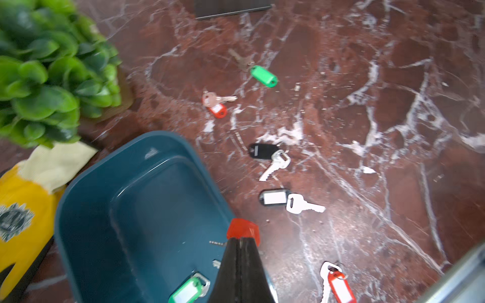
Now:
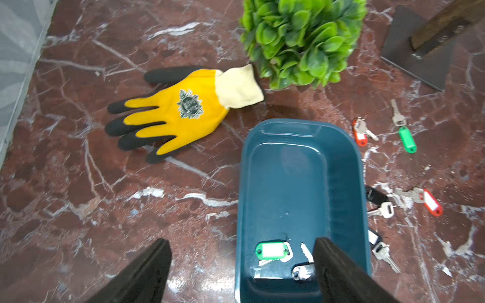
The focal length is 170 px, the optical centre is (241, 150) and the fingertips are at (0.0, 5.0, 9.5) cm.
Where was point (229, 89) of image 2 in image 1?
[49, 168]
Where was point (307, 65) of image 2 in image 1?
[44, 108]
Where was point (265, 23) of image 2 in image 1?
out of view
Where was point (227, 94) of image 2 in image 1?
[50, 175]
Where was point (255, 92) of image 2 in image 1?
[82, 150]
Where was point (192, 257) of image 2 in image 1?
out of view
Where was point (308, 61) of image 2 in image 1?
[40, 105]
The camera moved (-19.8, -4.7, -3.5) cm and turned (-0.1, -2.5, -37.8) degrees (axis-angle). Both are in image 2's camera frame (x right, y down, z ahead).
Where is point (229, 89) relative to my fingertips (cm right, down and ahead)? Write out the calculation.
In image 1: (49, 168)
Lens distortion: small
Corrected for the turn = (49, 168) rotated by (0.1, 2.5, 37.8) degrees = (92, 53)
Shift in x = 92 − 229 = -137 px
Pixels from centre = 92 − 241 = -149 px
Depth = (focal length × move right − pixels from centre × move ahead) ÷ shift = (170 × (-19.8) − (-149) × (-3.5)) ÷ (-137) = (-3366 − 521.5) ÷ (-137) = -3887.5 ÷ (-137) = 28.4 cm
Right of the camera ≈ -2.0 cm
Down from the camera ≈ -9.7 cm
Offset = (right, down, depth) − fingertips = (-2.0, -9.7, 28.4) − (0.0, 5.0, 9.5) = (-2.0, -14.7, 18.9) cm
Between the fingers? no
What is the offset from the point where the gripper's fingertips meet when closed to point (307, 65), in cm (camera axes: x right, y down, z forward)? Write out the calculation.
In image 1: (44, 108)
Lens distortion: small
Corrected for the turn = (44, 108) rotated by (0.1, 2.5, 37.8) degrees = (123, 4)
Shift in x = 123 − 307 = -184 px
Pixels from centre = 123 − 241 = -118 px
Depth = (focal length × move right − pixels from centre × move ahead) ÷ shift = (170 × (-19.8) − (-118) × (-3.5)) ÷ (-184) = (-3366 − 413) ÷ (-184) = -3779 ÷ (-184) = 20.5 cm
Right of the camera ≈ 7.9 cm
Down from the camera ≈ -9.7 cm
Offset = (right, down, depth) − fingertips = (7.9, -9.7, 20.5) − (0.0, 5.0, 9.5) = (7.9, -14.7, 11.0) cm
Between the fingers? no
